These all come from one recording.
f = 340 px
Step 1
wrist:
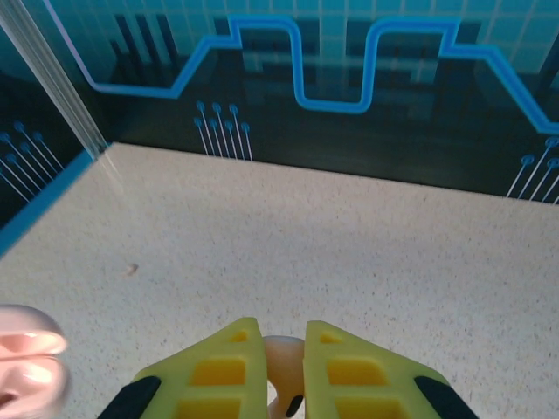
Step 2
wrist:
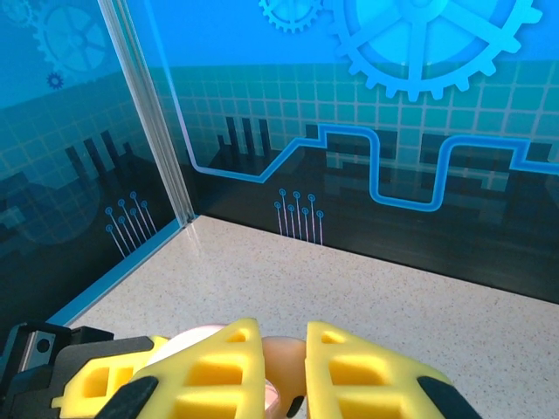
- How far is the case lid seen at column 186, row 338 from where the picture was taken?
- 11.3 centimeters, roughly.
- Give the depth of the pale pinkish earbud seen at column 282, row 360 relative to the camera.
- Estimated at 8.9 centimeters.
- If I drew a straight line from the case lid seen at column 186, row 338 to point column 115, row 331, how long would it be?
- About 66.0 centimeters, straight-line.
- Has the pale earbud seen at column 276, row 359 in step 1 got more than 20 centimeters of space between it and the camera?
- nope
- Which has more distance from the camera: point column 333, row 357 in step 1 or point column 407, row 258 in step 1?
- It's point column 407, row 258 in step 1.
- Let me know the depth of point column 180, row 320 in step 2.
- I'd say 67.3 centimeters.
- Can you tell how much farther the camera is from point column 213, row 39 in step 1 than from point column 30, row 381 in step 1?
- Looks like 44.0 centimeters.
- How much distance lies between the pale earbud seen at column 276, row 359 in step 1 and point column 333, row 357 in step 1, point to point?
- My estimate is 2.5 centimeters.
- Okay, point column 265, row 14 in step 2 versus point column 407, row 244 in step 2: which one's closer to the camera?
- Point column 265, row 14 in step 2 sits closer.
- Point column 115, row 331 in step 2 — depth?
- Around 67.1 centimeters.
